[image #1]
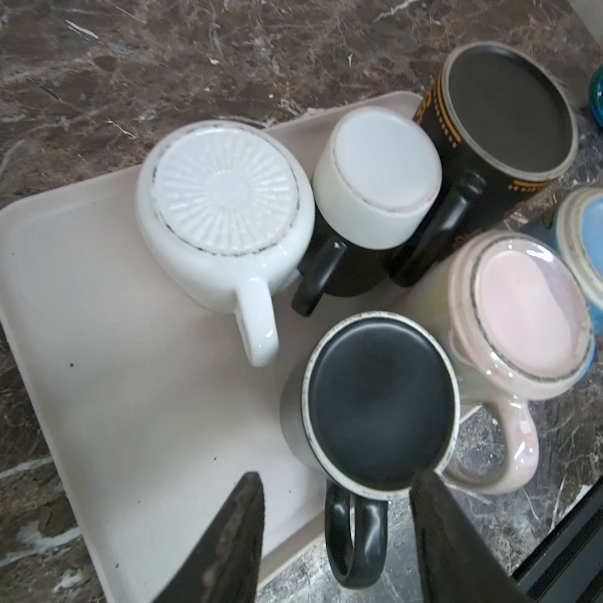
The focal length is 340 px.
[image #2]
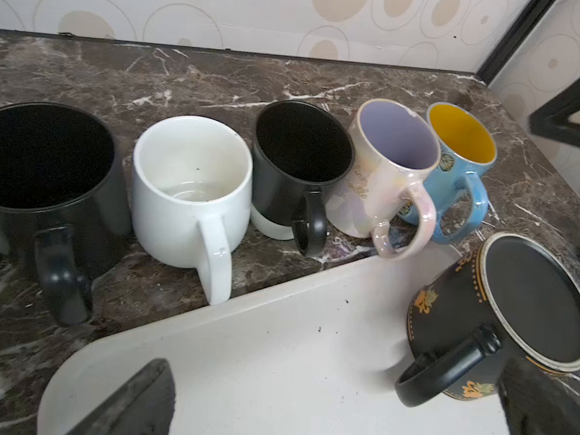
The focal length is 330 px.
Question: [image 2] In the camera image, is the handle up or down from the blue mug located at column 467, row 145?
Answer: Down

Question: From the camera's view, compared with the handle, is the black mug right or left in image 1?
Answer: Right

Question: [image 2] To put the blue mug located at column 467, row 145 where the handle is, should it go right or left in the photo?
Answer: Left

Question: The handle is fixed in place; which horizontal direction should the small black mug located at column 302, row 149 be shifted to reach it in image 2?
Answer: Left

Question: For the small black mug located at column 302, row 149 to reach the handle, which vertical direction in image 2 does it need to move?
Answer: Down

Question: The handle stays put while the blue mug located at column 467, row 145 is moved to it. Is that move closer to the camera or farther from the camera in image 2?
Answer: Closer

